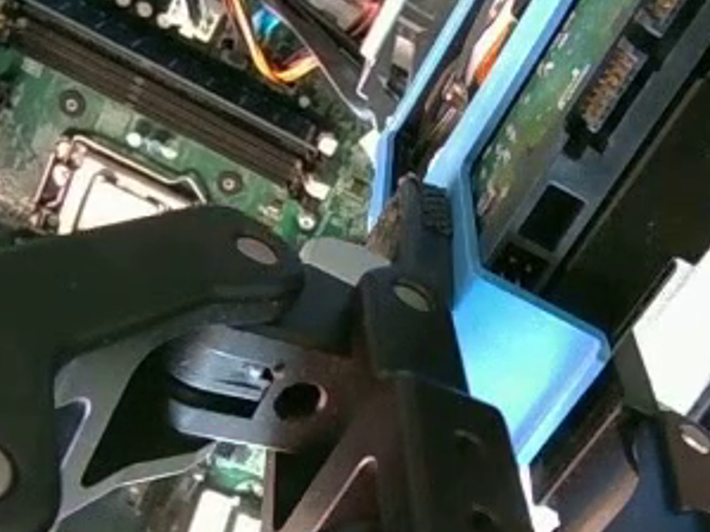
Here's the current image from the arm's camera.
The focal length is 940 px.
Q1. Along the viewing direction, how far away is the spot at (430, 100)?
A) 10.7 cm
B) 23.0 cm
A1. B

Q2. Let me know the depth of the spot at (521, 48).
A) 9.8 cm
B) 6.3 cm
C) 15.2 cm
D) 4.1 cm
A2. C

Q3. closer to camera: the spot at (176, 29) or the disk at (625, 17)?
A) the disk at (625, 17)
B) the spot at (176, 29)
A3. A

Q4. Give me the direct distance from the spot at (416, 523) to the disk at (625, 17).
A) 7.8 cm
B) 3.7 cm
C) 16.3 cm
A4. A

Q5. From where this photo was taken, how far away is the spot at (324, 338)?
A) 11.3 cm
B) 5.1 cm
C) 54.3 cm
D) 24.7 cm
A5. A

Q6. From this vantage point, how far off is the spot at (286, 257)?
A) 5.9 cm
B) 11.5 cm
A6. B

